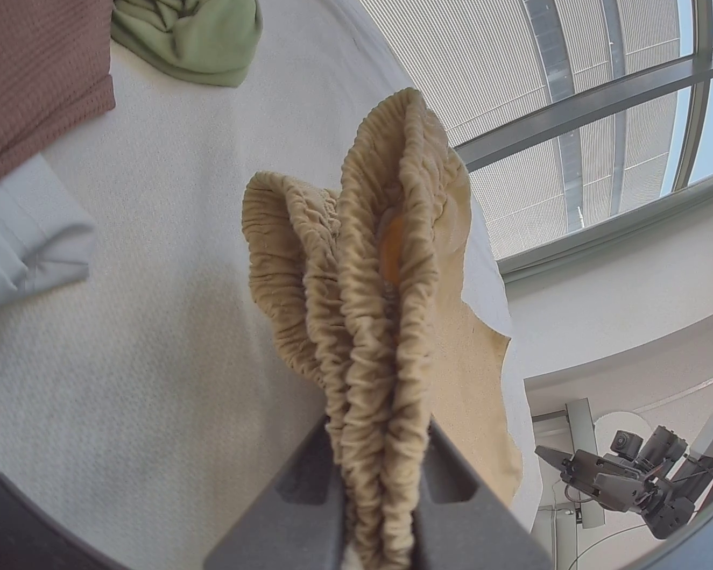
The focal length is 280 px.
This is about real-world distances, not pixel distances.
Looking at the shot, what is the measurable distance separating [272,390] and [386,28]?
3.979 ft

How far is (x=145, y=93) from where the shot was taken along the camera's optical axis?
8.6cm

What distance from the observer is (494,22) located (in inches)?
28.15

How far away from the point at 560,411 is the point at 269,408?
2.656 meters

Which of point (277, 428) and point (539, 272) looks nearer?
point (277, 428)

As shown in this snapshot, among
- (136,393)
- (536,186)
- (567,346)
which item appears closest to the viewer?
(136,393)

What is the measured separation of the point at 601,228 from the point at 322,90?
6.926 ft

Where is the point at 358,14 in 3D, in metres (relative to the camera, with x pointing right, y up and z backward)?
(-0.005, 0.660, -0.496)

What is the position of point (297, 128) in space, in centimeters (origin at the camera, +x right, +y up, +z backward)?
(-4.1, 10.6, -17.1)

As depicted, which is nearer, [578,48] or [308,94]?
[308,94]

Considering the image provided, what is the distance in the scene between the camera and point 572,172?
1239 millimetres

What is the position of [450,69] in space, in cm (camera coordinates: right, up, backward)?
(38.9, 89.7, -92.3)

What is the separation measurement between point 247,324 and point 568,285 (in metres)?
2.191

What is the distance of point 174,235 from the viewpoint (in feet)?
0.304

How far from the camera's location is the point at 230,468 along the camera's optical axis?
0.087 m

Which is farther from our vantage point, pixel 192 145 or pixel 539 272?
pixel 539 272

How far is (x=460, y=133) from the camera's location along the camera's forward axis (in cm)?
121.2

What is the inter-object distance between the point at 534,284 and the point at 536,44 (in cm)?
156.3

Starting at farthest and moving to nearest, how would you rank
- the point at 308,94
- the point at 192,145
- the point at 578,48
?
the point at 578,48 → the point at 308,94 → the point at 192,145

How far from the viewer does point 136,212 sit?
0.082 metres

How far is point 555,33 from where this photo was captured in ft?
2.299

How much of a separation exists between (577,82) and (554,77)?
0.469 feet

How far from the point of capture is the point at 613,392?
1665 mm
